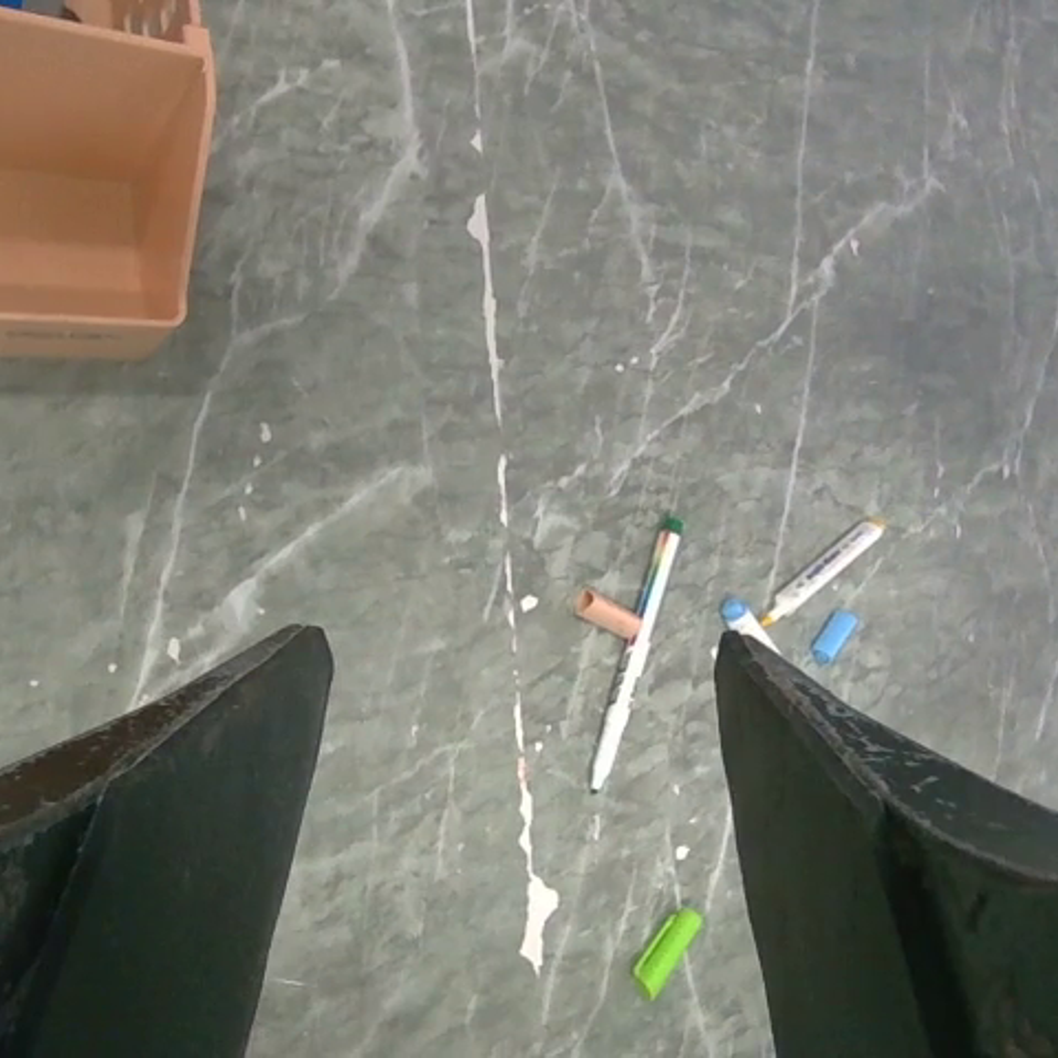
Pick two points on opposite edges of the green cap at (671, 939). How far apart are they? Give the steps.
True span ≈ 4.1 cm
Edge pixels: (641, 988), (692, 908)
Apparent span = √((692 - 641)² + (988 - 908)²) = 95 px
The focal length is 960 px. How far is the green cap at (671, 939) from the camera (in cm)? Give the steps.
Distance = focal length × true span / apparent span = 960 × 4.1 / 95 = 41.4 cm
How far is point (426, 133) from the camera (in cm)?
39.7
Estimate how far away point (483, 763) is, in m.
0.385
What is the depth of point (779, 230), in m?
0.523
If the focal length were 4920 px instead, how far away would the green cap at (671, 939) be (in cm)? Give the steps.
Distance = focal length × true span / apparent span = 4920 × 4.1 / 95 = 212.3 cm
